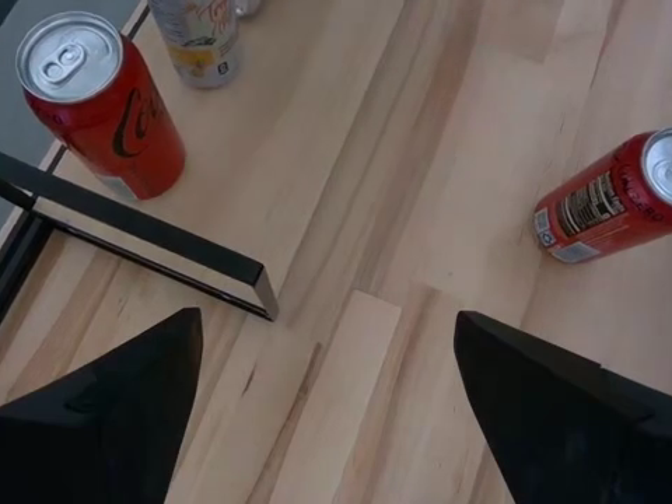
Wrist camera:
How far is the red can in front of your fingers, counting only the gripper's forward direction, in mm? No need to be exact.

142 millimetres

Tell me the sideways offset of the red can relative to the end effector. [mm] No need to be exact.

left 110 millimetres

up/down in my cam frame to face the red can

up

